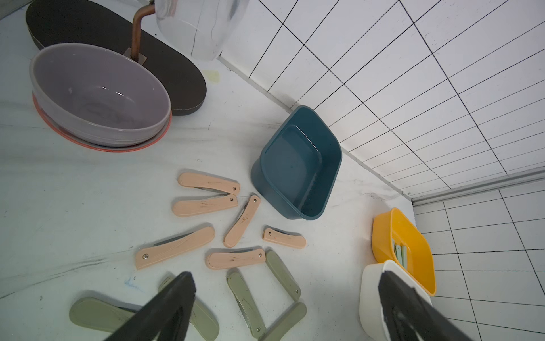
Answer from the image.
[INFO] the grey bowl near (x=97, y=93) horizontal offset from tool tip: 0.225 m to the left.
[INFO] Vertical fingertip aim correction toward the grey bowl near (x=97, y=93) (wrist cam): Up.
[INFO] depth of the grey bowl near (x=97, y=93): 0.233 m.
